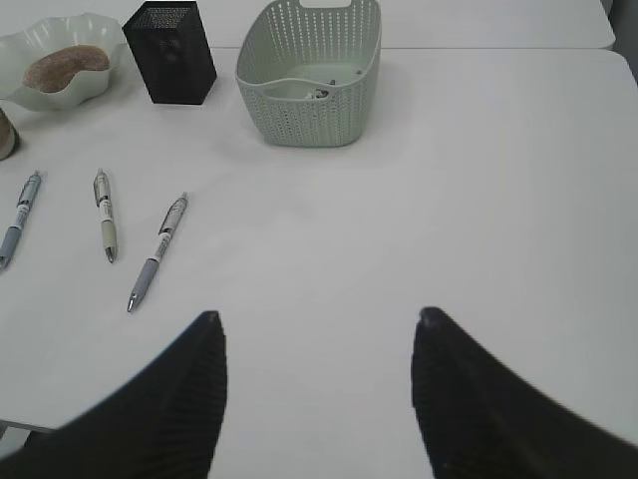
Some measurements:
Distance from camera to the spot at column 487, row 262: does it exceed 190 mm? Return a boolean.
True
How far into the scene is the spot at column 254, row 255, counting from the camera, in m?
0.479 m
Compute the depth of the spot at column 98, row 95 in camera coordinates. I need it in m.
0.698 m
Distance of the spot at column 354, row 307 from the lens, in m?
0.429 m
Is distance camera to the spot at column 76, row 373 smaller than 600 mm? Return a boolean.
True
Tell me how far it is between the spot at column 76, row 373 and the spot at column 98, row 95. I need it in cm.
43.1 cm
